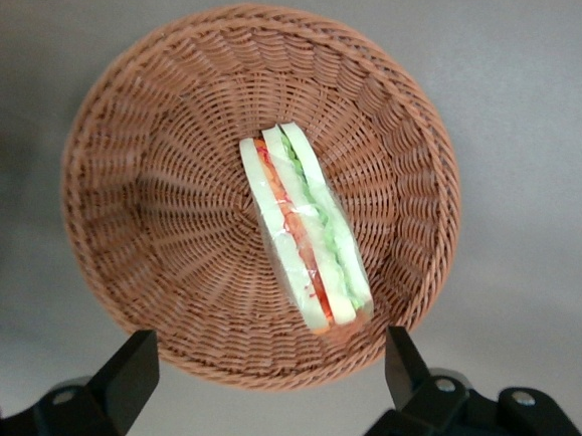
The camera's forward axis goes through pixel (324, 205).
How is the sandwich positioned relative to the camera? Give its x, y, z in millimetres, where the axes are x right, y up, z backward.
(-12, -13, -247)
